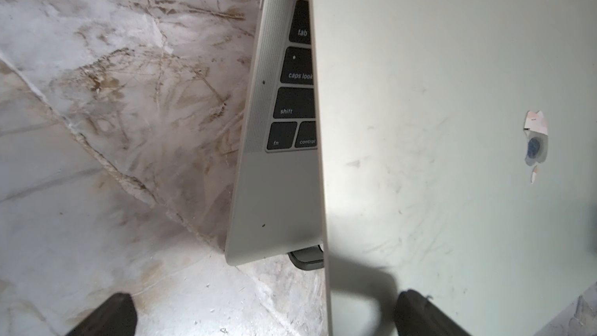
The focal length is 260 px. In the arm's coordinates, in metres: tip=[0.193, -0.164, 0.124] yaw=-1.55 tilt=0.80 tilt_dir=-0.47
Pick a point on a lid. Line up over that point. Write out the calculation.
Lid: at (467, 73)
Spot straight below the gripper: (201, 261)
Error right in the picture ≈ 0.080 m
Error up in the picture ≈ 0.086 m
Picture right, in the arm's axes = (cos(yaw), sin(yaw)) = (cos(-1.55), sin(-1.55)) = (0.021, -1.000)
Picture up, in the arm's axes = (-sin(yaw), cos(yaw)) = (1.000, 0.021)
Move = error right × picture right + error up × picture up = 0.080 × (0.021, -1.000) + 0.086 × (1.000, 0.021) = (0.088, -0.078) m
Goal = tip + move = (0.193, -0.164) + (0.088, -0.078) = (0.281, -0.242) m
Length of the move = √(0.088² + (-0.078)²) = 0.118 m
Lined up before moving (within 0.02 m)? 0.118 ≥ 0.02, so no
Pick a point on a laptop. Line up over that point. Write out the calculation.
Laptop: at (274, 204)
Spot straight below the gripper: (201, 261)
Error right in the picture ≈ 0.039 m
Error up in the picture ≈ 0.037 m
Picture right, in the arm's axes = (cos(yaw), sin(yaw)) = (cos(-1.55), sin(-1.55)) = (0.021, -1.000)
Picture up, in the arm's axes = (-sin(yaw), cos(yaw)) = (1.000, 0.021)
Move = error right × picture right + error up × picture up = 0.039 × (0.021, -1.000) + 0.037 × (1.000, 0.021) = (0.038, -0.038) m
Goal = tip + move = (0.193, -0.164) + (0.038, -0.038) = (0.231, -0.202) m
Length of the move = √(0.038² + (-0.038)²) = 0.054 m
Lined up before moving (within 0.02 m)? 0.054 ≥ 0.02, so no
